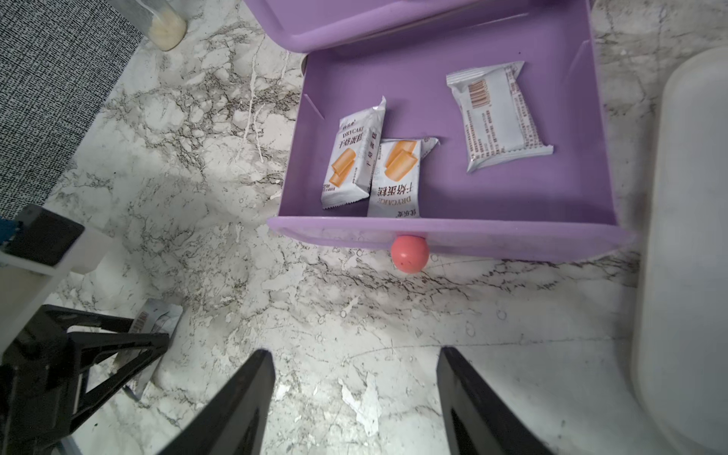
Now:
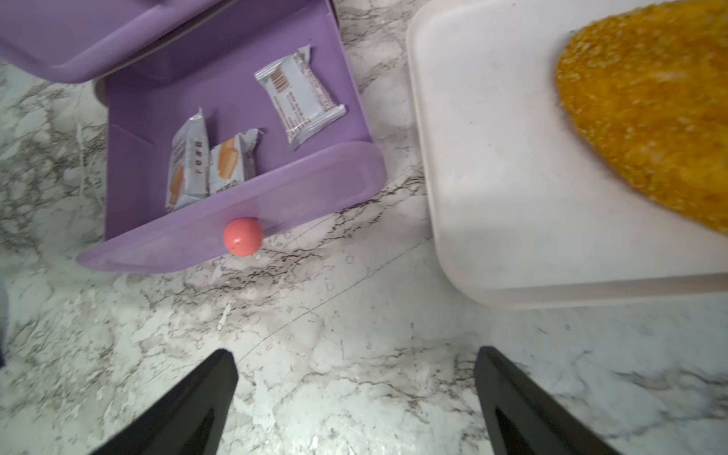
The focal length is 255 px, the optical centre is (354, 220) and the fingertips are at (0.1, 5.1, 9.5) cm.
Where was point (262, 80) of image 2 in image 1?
[454, 87]
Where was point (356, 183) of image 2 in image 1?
[564, 255]
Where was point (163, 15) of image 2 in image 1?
[409, 8]
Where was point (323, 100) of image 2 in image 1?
[528, 133]
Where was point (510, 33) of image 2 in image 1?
out of view
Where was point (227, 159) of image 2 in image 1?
[400, 161]
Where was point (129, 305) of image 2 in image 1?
[266, 253]
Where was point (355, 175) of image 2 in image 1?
[573, 251]
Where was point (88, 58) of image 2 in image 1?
[319, 33]
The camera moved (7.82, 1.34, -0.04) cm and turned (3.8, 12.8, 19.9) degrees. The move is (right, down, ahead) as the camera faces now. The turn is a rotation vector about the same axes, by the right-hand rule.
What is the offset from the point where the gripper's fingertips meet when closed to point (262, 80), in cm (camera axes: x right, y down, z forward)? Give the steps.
Match in image 1: (454, 87)
Lens distortion: small
With the camera's turn undone = (454, 87) rotated by (-3.8, -12.8, -19.9) degrees = (348, 98)
Disparity in x = 348 - 262 = 86 px
Pixels from centre = 348 - 354 = -6 px
Depth = (focal length * move right - pixels from centre * move ahead) / disparity = (255 * 7.82 - (-6) * (-0.04)) / 86 = (1994.1 - 0.24) / 86 = 1993.86 / 86 = 23.2 cm
Right of the camera ≈ -8.3 cm
Down from the camera ≈ -11.9 cm
Offset = (right, down, depth) - fingertips = (-8.3, -11.9, 23.2) - (0.1, 5.1, 9.5) = (-8.4, -17.0, 13.7) cm
Is that point where the fingertips would close? no
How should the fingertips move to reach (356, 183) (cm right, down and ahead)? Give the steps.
Match in image 1: (564, 255)
Lens distortion: small
With the camera's turn undone = (564, 255) rotated by (-3.8, -12.8, -19.9) degrees = (485, 211)
Disparity in x = 485 - 356 = 129 px
Pixels from centre = 485 - 354 = 131 px
Depth = (focal length * move right - pixels from centre * move ahead) / disparity = (255 * 7.82 - 131 * (-0.04)) / 129 = (1994.1 - (-5.24)) / 129 = 1999.34 / 129 = 15.5 cm
Right of the camera ≈ 0.1 cm
Down from the camera ≈ -2.1 cm
Offset = (right, down, depth) - fingertips = (0.1, -2.1, 15.5) - (0.1, 5.1, 9.5) = (0.0, -7.2, 6.0) cm
Is that point where the fingertips would close? no
